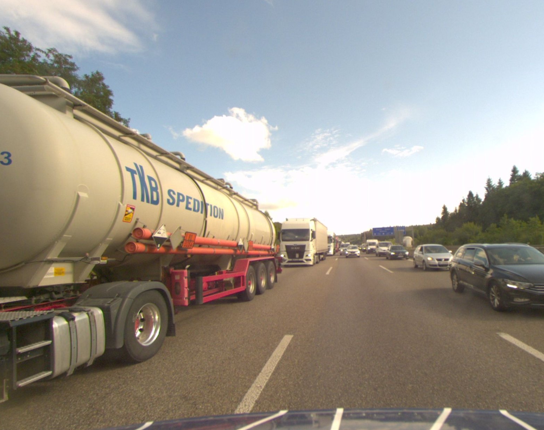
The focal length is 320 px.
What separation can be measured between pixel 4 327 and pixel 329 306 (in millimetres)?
6395

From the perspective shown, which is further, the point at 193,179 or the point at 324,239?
the point at 324,239

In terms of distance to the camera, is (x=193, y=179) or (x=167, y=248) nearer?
(x=167, y=248)

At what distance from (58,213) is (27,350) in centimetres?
140

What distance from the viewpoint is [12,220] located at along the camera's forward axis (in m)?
3.80

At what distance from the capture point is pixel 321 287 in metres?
12.4

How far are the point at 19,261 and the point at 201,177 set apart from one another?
4.42 metres

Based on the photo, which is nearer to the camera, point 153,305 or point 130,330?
point 130,330

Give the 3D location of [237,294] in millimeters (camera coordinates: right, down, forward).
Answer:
(-826, 2108, 8611)

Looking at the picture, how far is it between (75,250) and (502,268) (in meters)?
9.62

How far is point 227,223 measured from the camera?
337 inches

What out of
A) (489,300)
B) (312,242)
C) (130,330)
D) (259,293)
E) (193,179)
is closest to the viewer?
(130,330)

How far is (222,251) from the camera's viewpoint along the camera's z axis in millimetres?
7777

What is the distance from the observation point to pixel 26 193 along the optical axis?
3.83 meters

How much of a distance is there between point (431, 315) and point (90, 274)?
20.7 ft

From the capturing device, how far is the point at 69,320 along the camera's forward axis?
478 centimetres

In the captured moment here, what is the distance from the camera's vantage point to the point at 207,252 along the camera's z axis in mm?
7109

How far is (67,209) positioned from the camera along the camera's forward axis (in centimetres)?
410

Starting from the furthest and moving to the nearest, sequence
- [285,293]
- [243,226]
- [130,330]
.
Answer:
1. [285,293]
2. [243,226]
3. [130,330]

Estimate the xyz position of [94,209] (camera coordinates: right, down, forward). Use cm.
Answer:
(-206, -3, 446)

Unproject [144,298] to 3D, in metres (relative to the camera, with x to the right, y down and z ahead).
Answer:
(-1.70, 1.19, 4.85)

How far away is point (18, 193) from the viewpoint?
12.5ft

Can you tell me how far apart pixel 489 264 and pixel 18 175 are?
323 inches
